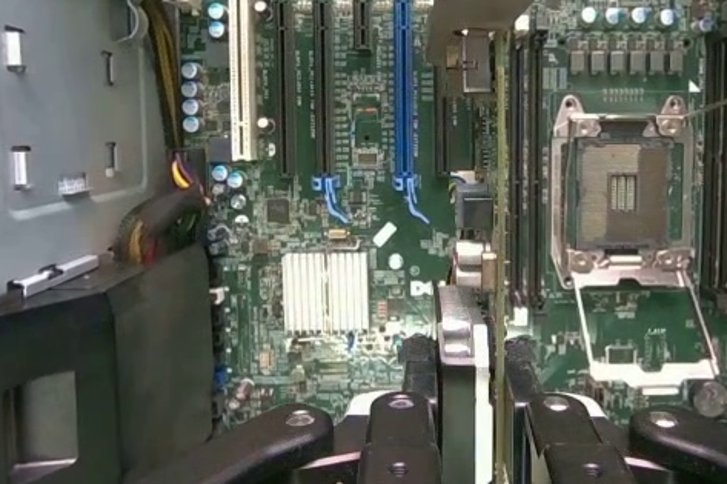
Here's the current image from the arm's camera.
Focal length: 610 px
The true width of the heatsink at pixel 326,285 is 4.4 cm.
